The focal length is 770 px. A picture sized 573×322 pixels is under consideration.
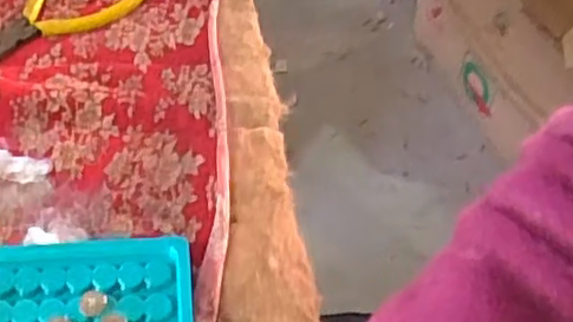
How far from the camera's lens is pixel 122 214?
0.38 m

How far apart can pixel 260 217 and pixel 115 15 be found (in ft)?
0.53

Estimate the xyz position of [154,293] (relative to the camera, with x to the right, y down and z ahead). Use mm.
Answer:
(-58, 59, 339)

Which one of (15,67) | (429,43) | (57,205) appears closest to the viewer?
(57,205)

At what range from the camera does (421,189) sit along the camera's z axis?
4.053 ft

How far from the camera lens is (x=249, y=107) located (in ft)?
1.39

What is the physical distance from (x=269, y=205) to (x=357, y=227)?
81.8 cm

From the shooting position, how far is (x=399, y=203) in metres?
1.22

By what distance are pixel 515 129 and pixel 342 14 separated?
0.41 metres

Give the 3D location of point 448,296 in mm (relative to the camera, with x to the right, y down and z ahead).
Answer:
(66, 56, 333)

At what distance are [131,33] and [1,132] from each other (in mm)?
98

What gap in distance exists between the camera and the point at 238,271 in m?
0.36

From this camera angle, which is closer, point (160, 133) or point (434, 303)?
point (434, 303)

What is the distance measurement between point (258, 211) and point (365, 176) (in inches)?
34.08

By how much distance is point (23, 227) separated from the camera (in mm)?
370

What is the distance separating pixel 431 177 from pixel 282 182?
879 mm

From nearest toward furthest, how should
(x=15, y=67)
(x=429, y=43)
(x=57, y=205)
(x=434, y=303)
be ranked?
1. (x=434, y=303)
2. (x=57, y=205)
3. (x=15, y=67)
4. (x=429, y=43)

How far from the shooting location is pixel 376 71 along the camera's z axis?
1395 mm

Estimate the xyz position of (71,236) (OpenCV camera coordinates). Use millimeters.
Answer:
(-104, 37, 369)

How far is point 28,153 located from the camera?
392 millimetres

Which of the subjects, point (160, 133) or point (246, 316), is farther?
point (160, 133)

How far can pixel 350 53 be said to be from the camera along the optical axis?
1.41 metres

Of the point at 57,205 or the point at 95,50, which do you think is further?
the point at 95,50
